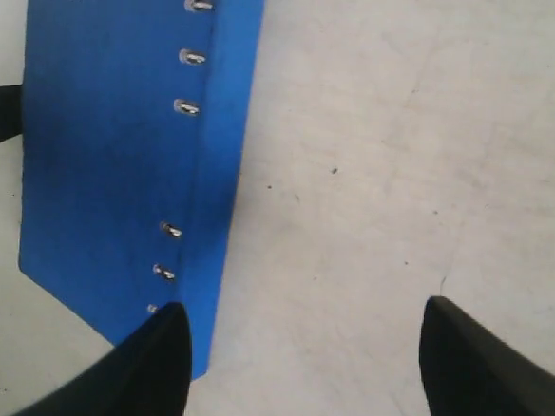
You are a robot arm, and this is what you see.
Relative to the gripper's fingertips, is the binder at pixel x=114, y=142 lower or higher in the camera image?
higher
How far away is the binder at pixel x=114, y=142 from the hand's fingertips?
about 143 millimetres
